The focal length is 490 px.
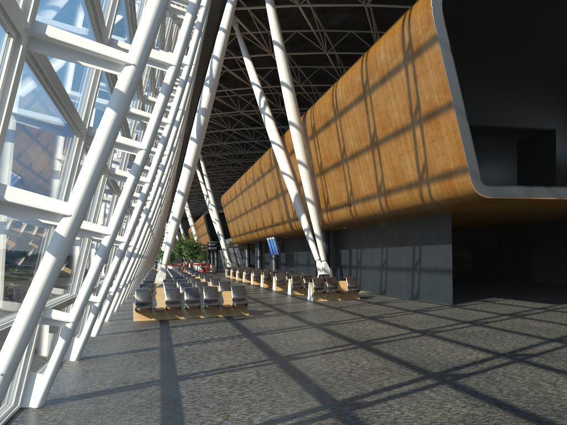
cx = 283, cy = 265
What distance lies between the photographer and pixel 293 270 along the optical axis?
114ft

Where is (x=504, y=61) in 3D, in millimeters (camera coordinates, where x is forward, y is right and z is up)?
(17332, 7854, 7239)

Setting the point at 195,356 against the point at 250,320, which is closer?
the point at 195,356

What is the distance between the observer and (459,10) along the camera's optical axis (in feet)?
43.0

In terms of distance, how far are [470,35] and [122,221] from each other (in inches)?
526

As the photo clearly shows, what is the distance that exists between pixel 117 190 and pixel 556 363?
880 cm

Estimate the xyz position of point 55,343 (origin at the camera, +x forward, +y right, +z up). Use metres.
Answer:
(7.67, -3.58, -1.22)

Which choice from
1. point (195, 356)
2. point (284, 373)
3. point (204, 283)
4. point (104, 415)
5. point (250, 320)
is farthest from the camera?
point (204, 283)

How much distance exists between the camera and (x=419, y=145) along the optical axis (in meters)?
13.6

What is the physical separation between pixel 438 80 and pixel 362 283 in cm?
1228

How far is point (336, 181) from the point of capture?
1995 cm

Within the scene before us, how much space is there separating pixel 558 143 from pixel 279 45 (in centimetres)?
1204

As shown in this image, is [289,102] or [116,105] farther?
[289,102]

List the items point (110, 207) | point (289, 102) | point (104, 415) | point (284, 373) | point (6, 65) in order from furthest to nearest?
1. point (289, 102)
2. point (110, 207)
3. point (284, 373)
4. point (104, 415)
5. point (6, 65)

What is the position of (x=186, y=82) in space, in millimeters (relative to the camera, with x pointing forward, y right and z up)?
(8764, -1745, 3293)

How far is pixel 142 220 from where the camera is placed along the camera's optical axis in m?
11.2

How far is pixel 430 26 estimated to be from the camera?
1179 centimetres

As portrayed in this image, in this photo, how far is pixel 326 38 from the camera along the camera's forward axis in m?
36.1

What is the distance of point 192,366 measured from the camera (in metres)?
7.72

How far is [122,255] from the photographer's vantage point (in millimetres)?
8524

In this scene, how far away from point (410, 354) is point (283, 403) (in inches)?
131

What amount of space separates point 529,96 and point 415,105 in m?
8.85

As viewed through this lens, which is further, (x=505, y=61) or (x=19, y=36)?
(x=505, y=61)
